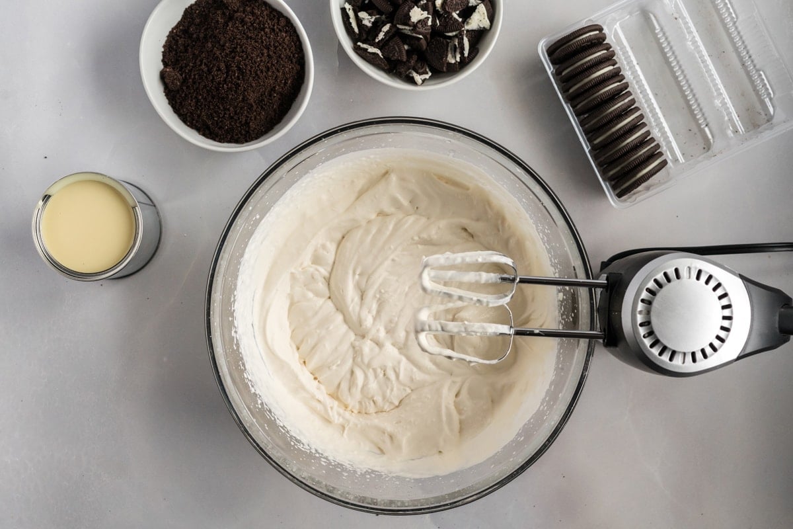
Input: Planning a pinch grasp: is the white cream filling at (370, 309) narrower than the 20 inches finger gap? (Y/N)
Output: Y.
Input: What would a ruler say the stacked cookie row is, lengthwise, in inches?
Output: About 4.7 inches.
Input: I need the width of the glass mixing bowl at (380, 483). I need it in inches.
Output: About 10.8 inches.
